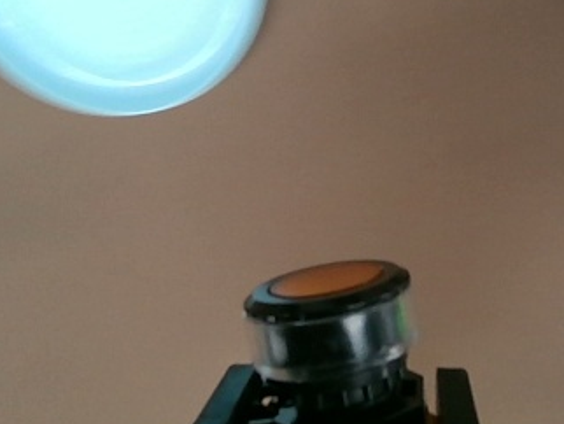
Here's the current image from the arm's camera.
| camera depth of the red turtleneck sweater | not in frame |
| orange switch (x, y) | column 335, row 339 |
